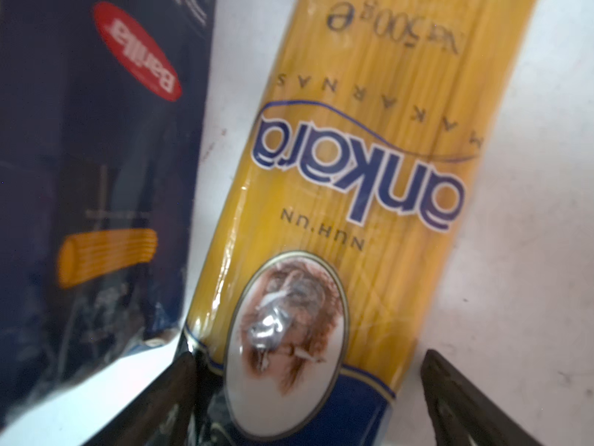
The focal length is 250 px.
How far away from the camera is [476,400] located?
2.69 inches

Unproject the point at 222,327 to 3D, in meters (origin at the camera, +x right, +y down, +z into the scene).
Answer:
(-0.024, 0.032, 0.083)

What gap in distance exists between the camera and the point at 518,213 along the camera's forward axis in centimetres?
9.0

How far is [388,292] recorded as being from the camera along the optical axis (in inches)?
3.07

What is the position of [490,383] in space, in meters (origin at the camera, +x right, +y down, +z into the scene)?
(0.072, 0.056, 0.090)

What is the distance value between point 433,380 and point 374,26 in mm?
116

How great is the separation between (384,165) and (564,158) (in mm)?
71

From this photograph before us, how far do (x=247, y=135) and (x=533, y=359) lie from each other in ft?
0.46

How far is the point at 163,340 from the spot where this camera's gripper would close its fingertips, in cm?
6.3

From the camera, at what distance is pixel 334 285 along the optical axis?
78 millimetres

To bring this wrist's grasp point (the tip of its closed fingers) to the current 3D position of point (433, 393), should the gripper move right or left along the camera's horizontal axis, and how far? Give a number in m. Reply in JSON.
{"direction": "right", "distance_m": 0.044}

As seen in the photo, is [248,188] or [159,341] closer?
[248,188]

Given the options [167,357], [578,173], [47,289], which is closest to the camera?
[47,289]

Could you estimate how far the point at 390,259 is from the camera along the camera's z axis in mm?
78

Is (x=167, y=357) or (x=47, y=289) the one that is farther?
(x=167, y=357)

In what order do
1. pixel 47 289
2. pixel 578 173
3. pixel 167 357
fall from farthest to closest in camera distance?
pixel 167 357 > pixel 578 173 > pixel 47 289

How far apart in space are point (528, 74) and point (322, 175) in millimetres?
90

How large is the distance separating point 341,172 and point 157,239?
0.243ft

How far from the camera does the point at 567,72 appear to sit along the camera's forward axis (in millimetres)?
89

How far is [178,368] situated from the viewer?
0.08m

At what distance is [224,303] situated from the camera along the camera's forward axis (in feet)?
0.27

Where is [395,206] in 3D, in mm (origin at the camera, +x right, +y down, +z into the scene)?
(32, -5, 79)

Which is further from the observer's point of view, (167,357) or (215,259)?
(167,357)

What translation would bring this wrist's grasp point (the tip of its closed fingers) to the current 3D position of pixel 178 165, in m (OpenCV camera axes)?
(-0.054, -0.073, 0.011)

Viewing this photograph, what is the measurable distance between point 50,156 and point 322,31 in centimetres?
8.5

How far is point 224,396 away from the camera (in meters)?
0.08

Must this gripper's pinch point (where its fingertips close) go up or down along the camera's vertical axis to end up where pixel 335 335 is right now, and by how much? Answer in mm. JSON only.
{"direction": "up", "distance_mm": 18}
